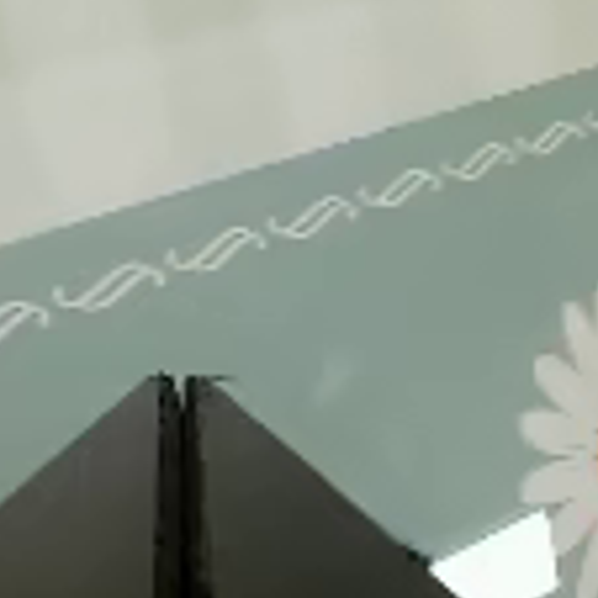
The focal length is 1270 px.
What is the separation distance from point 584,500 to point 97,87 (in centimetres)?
22.1

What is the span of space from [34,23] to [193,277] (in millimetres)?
78

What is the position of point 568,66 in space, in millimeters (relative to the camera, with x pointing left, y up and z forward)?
(-88, 77, 422)

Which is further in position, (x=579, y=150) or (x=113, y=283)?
(x=579, y=150)

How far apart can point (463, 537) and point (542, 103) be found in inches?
5.51

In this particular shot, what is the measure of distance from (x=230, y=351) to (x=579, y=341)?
0.140 metres

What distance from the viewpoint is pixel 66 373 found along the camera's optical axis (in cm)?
31.4

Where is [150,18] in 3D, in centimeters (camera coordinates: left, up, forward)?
(3.8, 7.3, 32.6)

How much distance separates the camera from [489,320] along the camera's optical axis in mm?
403

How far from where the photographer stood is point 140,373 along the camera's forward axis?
0.327 meters

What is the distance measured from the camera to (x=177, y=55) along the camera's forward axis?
331mm

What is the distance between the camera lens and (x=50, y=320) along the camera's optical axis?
31.1cm

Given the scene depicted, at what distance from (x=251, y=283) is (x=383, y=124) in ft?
0.218

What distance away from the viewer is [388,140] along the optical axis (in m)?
0.376

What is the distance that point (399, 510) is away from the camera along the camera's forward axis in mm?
383

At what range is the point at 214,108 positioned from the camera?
339 millimetres

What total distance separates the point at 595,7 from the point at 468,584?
193mm

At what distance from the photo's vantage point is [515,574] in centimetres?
41.5

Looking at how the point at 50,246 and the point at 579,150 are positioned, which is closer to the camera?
the point at 50,246

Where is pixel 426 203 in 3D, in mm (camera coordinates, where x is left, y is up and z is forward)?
(-38, 29, 386)
